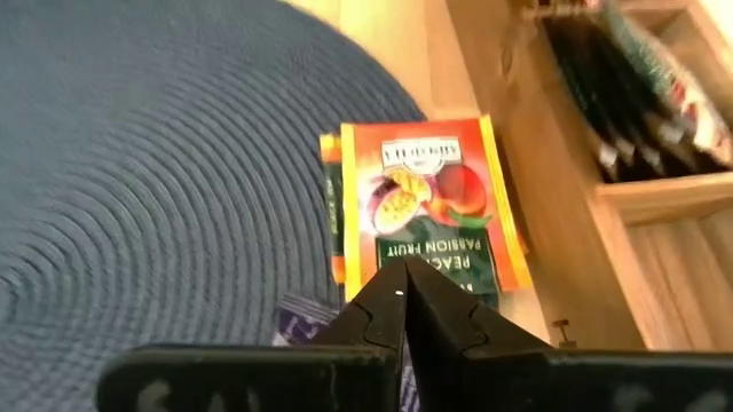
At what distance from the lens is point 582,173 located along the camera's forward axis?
0.392 ft

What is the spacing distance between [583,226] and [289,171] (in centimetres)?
11.7

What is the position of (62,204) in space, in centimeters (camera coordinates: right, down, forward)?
(-12.9, -0.2, 15.4)

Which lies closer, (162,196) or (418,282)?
(418,282)

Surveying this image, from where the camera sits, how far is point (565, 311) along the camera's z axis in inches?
5.16

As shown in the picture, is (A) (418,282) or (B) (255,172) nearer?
(A) (418,282)

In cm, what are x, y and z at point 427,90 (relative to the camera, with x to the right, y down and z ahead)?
(2.9, -6.0, 18.6)

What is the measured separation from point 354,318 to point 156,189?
13.1 cm

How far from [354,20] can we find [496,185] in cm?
12.6

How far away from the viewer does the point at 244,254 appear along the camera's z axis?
147 mm

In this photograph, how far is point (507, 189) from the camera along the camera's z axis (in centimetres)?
15.6

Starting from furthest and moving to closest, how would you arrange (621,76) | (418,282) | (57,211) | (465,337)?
(57,211) > (621,76) > (418,282) > (465,337)

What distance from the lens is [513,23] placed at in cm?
14.8

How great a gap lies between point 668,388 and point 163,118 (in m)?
0.196

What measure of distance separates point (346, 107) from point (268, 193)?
0.057 m

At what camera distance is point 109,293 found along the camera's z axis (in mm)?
140

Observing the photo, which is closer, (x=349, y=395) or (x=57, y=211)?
(x=349, y=395)

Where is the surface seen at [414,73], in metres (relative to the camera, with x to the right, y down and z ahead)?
(0.023, -0.070, 0.191)

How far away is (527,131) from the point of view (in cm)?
14.5

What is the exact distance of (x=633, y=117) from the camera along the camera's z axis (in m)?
0.122

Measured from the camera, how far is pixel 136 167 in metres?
0.162

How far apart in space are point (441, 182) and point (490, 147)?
2.8cm

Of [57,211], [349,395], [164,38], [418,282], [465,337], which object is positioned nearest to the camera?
[349,395]
